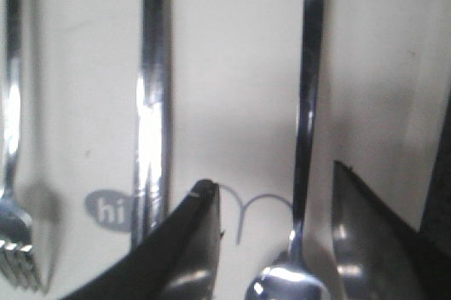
**Question:** You're trying to reach the thin silver utensil handle located at (152, 164). Move left or right?
**Answer:** Left

**Question:** How far are the gripper fingertips from the spoon located at (286, 284)? In inches, please.
**Answer:** 2.6 in

**Question:** Project the fingertip-to-thin silver utensil handle located at (152, 164) vector onto the approach axis: how long is it? In inches, please.
**Answer:** 2.2 in

**Question:** Estimate the vertical offset, in the tool frame, from the end-effector axis to the fork located at (18, 262). In inches, please.
**Answer:** Down: 2.4 in

**Question:** After going 4 in forward, am I still short of the fork located at (18, 262)? Answer yes or no.
**Answer:** No

**Question:** is the fork located at (18, 262) on the gripper's right side
Answer yes or no.
**Answer:** No

